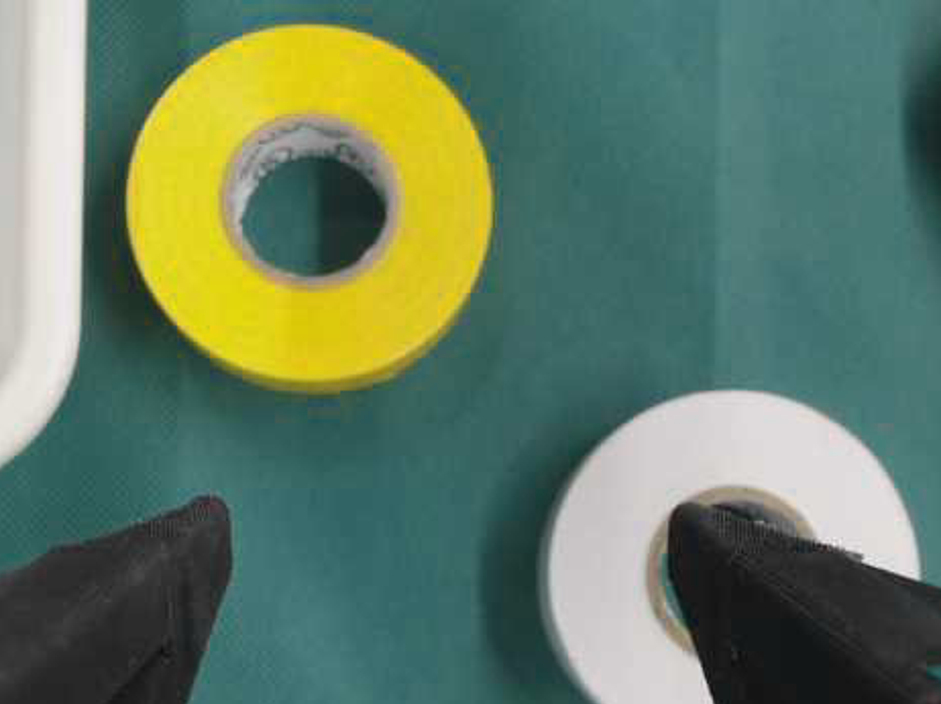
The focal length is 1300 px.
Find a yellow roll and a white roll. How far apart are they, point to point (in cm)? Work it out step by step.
Yellow roll: pixel (192, 204), depth ≈ 26.0 cm
White roll: pixel (762, 440), depth ≈ 26.3 cm
Gap in the image plane ≈ 12.4 cm
Depth gap = 26.3 - 26.0 = 0.3 cm
Total distance = sqrt(gap in the image plane^2 + depth gap^2) = sqrt(12.4^2 + 0.3^2) = 12.4 cm
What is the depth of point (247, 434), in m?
0.274
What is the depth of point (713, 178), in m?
0.285
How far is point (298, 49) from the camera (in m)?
0.263
